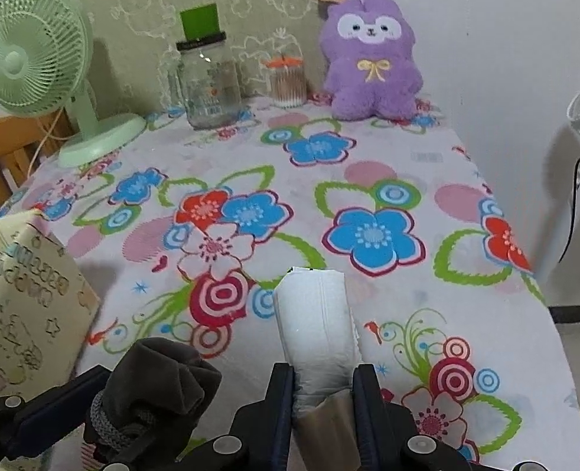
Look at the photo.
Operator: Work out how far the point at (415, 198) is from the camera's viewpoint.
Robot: 322 millimeters.
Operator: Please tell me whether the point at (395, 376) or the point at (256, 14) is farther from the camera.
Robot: The point at (256, 14).
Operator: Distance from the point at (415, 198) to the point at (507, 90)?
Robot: 432 millimeters.
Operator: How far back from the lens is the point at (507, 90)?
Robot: 548 millimeters.
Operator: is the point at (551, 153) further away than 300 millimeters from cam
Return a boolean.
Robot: True
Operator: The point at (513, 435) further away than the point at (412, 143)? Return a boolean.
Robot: False
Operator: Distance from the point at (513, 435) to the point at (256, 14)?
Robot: 643 millimeters.
